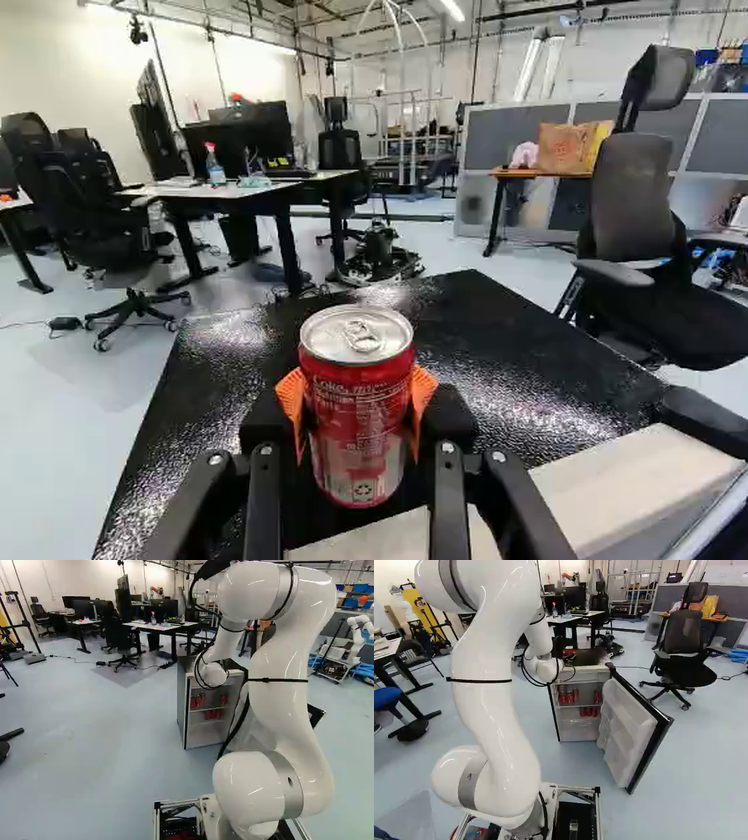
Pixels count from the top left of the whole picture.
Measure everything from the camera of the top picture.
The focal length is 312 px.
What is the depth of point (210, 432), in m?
0.255
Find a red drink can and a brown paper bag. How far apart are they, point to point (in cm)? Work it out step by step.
Red drink can: at (361, 413), depth ≈ 14.7 cm
Brown paper bag: at (564, 148), depth ≈ 223.0 cm
Offset across the image ≈ 197.9 cm
Depth offset = 223.0 − 14.7 = 208.3 cm
Distance = √(offset across the image² + depth offset²) = √(197.9² + 208.3²) = 287.3 cm
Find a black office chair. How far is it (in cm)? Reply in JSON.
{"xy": [634, 206], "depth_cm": 110.4}
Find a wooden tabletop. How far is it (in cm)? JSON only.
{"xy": [516, 172], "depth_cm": 249.6}
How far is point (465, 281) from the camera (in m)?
0.498
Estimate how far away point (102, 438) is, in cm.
125.2
